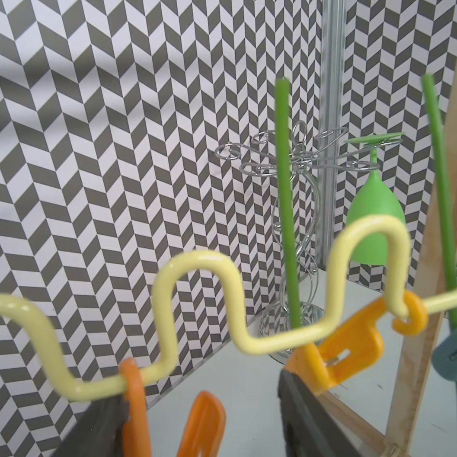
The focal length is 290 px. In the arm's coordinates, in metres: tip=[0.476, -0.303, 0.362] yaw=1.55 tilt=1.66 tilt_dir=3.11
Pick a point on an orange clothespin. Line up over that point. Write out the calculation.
Orange clothespin: pixel (136, 429)
Going straight down, the gripper lands at: (189, 380)
Gap right in the image ≈ -0.015 m
Gap up in the image ≈ -0.015 m
Image right, in the arm's axes = (cos(yaw), sin(yaw)) = (cos(1.55), sin(1.55)) = (0.021, 1.000)
Image up, in the arm's axes = (-sin(yaw), cos(yaw)) = (-1.000, 0.021)
Move = gap right · image right + gap up · image up = -0.015 · (0.021, 1.000) + (-0.015) · (-1.000, 0.021) = (0.015, -0.015) m
New position = tip + move = (0.476, -0.303) + (0.015, -0.015) = (0.491, -0.318) m
Length of the move = √(0.015² + (-0.015)²) = 0.021 m
Lined up to begin with (within 0.02 m)? 0.021 ≥ 0.02, so no
